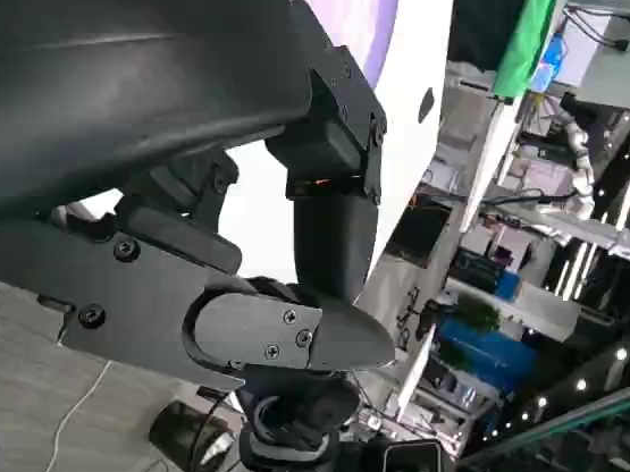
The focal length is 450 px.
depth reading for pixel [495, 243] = 4.55 metres.
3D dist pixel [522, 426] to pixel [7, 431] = 4.29 metres.
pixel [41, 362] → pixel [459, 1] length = 1.29 metres.
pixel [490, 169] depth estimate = 1.43 metres.
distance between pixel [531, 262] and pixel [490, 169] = 3.40 metres.
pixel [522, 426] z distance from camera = 4.17 metres.
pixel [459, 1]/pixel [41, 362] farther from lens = Pixel [41, 362].
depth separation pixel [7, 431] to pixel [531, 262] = 3.28 metres.
